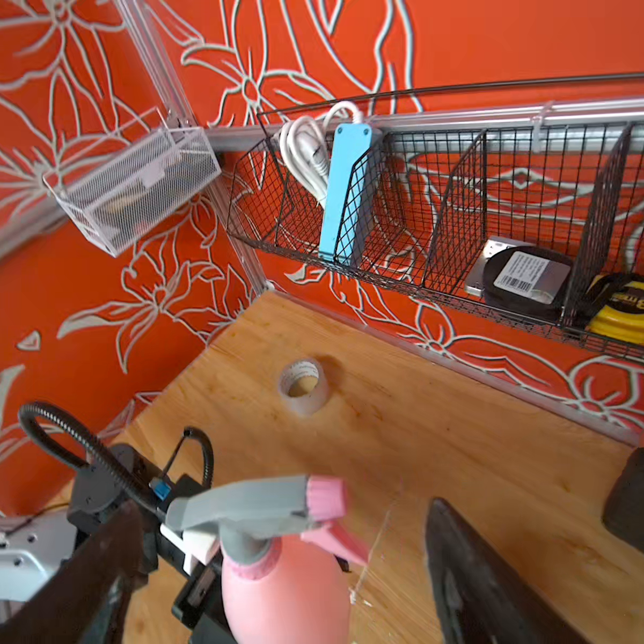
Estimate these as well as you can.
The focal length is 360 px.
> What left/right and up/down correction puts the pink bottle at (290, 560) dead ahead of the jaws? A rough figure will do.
Right 0 cm, down 11 cm.
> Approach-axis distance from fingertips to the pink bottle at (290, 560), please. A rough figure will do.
~6 cm.
